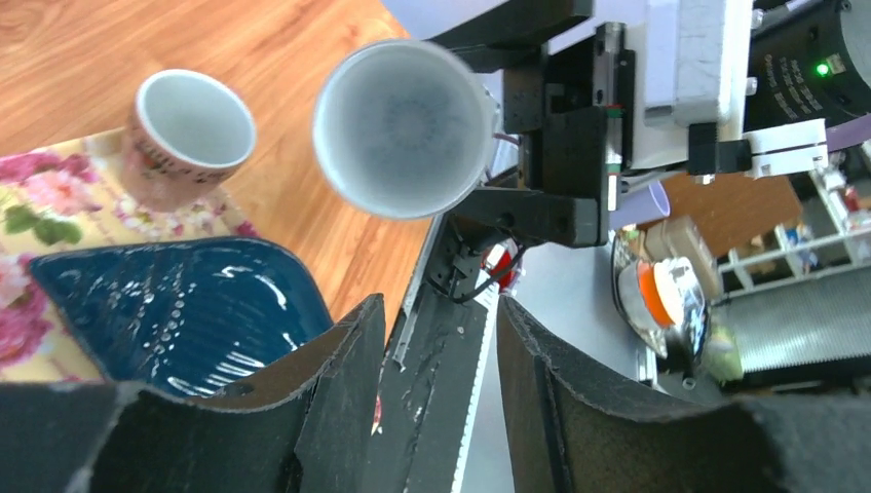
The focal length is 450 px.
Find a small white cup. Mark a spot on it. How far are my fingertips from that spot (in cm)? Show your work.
Where the fingertips would meet: pixel (439, 302), depth ~ 14.9 cm
Small white cup: pixel (407, 115), depth ~ 17.6 cm
Ahead = object depth - fingertip depth = 17.6 - 14.9 = 2.7 cm
Right of the fingertips ~ -1.3 cm
Down from the fingertips ~ -7.1 cm
Straight-line distance = sqrt(ahead**2 + right**2 + down**2) = sqrt(2.7**2 + (-1.3)**2 + (-7.1)**2) = 7.7 cm
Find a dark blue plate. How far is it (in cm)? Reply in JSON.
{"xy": [186, 312], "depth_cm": 29.1}
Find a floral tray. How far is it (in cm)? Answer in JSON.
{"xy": [68, 210], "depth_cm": 28.0}
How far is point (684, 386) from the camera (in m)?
1.924
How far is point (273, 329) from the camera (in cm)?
33.0
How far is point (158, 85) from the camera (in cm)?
26.4
